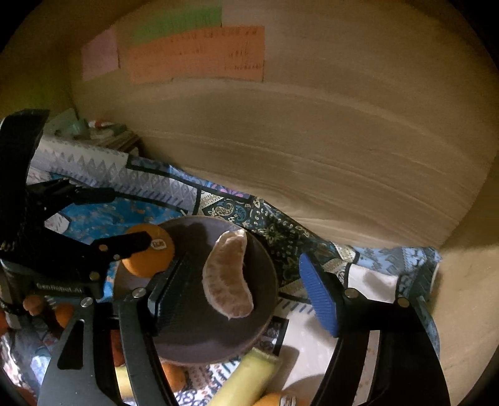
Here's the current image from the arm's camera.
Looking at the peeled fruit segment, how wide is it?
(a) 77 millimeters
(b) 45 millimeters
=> b
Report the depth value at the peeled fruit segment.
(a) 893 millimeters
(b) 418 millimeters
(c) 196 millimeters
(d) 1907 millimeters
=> c
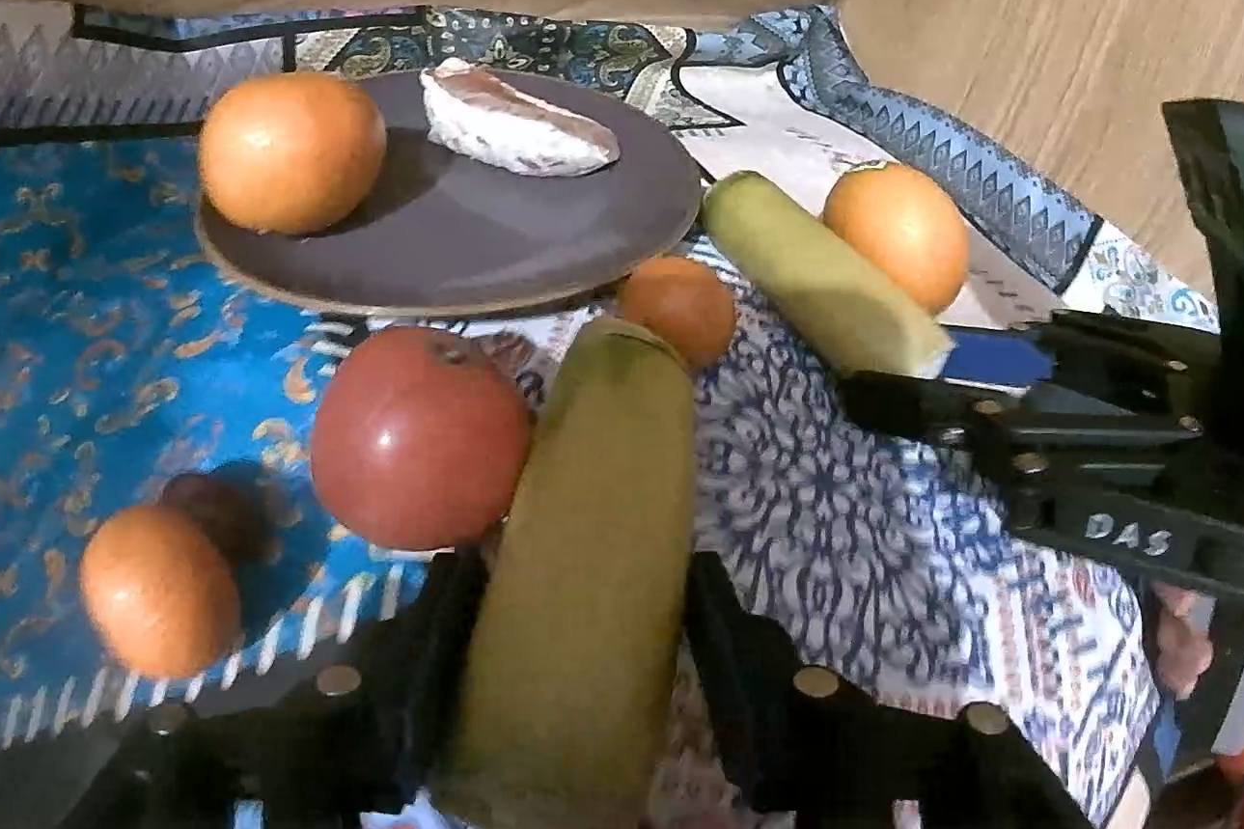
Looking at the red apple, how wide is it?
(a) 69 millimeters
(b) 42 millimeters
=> b
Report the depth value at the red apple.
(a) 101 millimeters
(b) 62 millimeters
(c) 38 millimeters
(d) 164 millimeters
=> a
